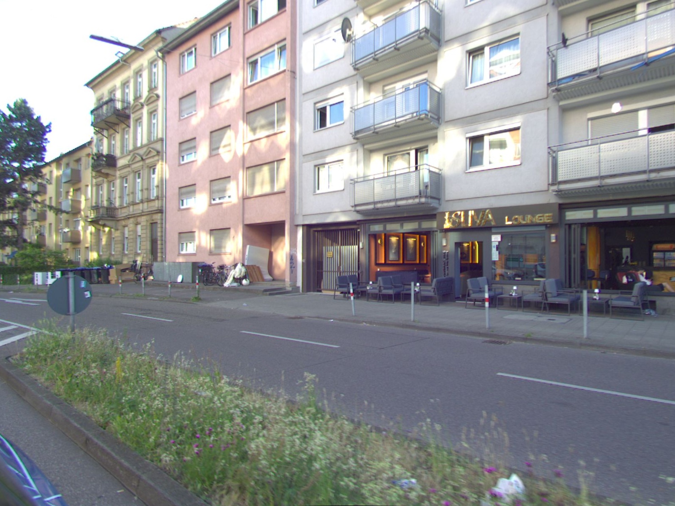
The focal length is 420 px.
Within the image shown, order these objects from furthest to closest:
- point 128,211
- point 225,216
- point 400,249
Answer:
point 128,211 → point 225,216 → point 400,249

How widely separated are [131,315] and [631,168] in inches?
580

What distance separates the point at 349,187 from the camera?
1775 centimetres

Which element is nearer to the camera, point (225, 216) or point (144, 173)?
point (225, 216)

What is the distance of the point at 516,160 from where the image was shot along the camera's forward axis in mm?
13213

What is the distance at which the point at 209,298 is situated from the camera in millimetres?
18611

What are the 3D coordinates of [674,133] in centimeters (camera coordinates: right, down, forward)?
(802, -276, 972)

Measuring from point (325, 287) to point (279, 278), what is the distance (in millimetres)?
4419

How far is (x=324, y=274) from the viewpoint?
19.7m

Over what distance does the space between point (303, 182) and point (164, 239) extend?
14.1 m

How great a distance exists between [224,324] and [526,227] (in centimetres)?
958

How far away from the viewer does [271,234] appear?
936 inches

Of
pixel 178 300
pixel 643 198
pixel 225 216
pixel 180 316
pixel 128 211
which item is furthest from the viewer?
pixel 128 211

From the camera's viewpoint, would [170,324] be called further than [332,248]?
No

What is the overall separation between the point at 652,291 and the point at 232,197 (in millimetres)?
19615

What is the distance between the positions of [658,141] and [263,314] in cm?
1178

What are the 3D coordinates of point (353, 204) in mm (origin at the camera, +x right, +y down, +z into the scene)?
(663, -1873, 16686)

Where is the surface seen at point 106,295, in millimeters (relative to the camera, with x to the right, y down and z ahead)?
(-11246, 2037, 20989)

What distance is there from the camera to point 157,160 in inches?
1154

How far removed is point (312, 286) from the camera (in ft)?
65.5

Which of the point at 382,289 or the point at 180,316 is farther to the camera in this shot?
the point at 382,289

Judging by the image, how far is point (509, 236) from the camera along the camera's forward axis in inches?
533

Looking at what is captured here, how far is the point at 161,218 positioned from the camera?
2906cm
